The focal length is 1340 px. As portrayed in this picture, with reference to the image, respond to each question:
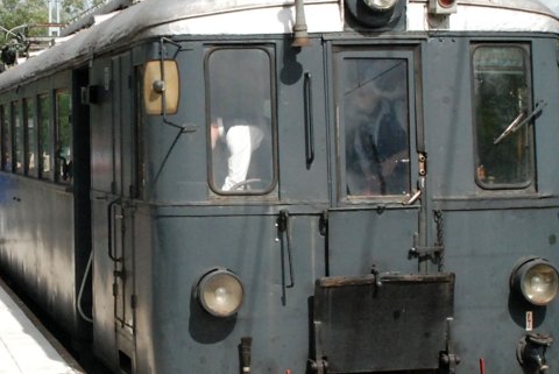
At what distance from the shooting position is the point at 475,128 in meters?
7.47

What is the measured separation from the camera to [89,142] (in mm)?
9531

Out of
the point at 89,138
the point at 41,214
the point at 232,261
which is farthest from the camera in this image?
the point at 41,214

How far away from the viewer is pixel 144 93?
725cm

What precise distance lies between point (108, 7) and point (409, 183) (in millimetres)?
4176

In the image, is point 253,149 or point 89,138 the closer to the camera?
point 253,149

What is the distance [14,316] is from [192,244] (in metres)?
6.21

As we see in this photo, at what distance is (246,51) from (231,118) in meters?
0.36

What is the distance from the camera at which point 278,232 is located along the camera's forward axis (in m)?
7.16

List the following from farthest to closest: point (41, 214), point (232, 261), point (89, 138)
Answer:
point (41, 214) → point (89, 138) → point (232, 261)

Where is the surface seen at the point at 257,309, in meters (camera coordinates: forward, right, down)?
(7.12, -0.11, 0.65)

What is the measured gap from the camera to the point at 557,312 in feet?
24.9

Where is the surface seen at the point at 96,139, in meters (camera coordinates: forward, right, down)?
(8.95, -1.23, -0.32)

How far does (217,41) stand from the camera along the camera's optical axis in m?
7.16

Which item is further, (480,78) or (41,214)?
(41,214)

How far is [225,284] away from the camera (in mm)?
7069

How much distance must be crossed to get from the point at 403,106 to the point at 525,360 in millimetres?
1543

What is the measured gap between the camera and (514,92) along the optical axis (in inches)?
299

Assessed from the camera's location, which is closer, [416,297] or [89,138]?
[416,297]

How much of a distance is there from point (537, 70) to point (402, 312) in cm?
159

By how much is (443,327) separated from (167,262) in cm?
152

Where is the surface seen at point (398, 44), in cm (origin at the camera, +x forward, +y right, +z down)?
(736, 64, -77)

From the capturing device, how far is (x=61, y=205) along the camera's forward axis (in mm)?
10681
